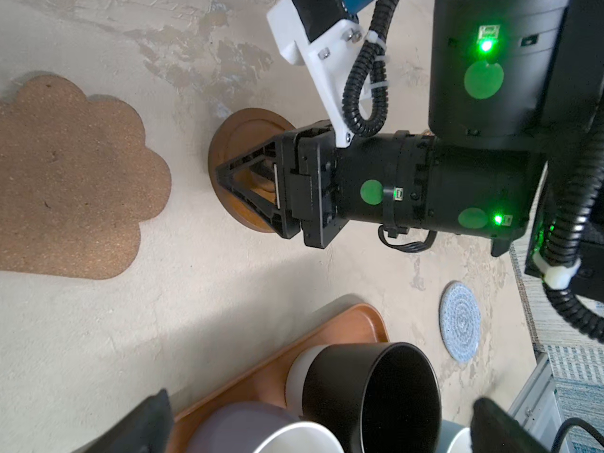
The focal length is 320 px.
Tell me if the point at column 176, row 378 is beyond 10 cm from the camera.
yes
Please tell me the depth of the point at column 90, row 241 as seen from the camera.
21.5 cm
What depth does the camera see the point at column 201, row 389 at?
24.1 cm
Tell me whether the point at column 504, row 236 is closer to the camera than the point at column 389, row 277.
yes
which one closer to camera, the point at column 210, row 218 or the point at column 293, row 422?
the point at column 293, row 422
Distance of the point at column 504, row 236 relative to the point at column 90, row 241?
25.3 cm
